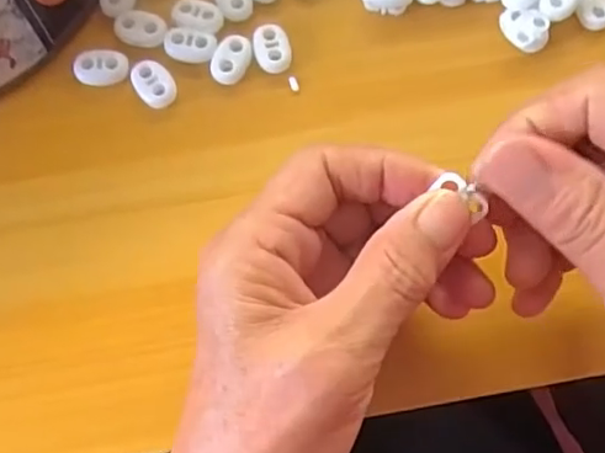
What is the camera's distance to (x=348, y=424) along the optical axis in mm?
194

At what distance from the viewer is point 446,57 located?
29.9 centimetres

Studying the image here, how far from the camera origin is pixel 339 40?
0.30 meters

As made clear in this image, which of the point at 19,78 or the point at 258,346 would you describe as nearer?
the point at 258,346

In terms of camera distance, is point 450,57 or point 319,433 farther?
point 450,57

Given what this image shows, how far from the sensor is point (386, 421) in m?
0.41

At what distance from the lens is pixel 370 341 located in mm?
190

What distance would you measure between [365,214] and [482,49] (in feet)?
0.37

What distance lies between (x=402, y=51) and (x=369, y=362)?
160mm

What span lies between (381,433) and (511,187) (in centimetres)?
25.3

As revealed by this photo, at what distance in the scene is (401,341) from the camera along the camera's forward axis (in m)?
0.26

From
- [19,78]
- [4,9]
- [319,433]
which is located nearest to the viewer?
[319,433]

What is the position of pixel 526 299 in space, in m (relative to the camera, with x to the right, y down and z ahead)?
(0.076, 0.025, 0.236)

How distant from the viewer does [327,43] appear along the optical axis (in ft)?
0.99

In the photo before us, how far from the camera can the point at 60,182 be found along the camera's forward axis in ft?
0.95

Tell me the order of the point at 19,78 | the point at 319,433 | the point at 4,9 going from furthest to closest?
the point at 19,78 > the point at 4,9 > the point at 319,433

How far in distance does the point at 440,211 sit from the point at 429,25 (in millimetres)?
127

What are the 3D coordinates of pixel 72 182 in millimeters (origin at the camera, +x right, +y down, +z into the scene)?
(-95, -18, 290)

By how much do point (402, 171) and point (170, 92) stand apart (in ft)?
0.40

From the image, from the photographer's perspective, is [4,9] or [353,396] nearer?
[353,396]

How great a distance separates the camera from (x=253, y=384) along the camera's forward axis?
19.3cm

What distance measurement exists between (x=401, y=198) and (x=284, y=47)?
10.9 cm

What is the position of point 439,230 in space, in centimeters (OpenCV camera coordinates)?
(4.1, 0.1, 20.9)
